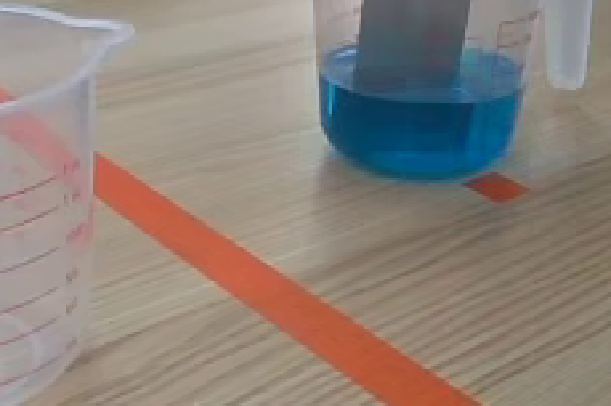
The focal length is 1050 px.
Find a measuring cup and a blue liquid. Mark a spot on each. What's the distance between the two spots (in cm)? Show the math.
Measuring cup: at (423, 41), depth ≈ 36.1 cm
Blue liquid: at (447, 128), depth ≈ 37.9 cm
Difference in the image plane ≈ 3.1 cm
Depth difference = 37.9 − 36.1 = 1.8 cm
Total distance = √(difference in the image plane² + depth difference²) = √(3.1² + 1.8²) = 3.6 cm
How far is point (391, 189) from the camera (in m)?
0.39
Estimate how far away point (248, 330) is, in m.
0.30
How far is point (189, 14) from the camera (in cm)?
58.9
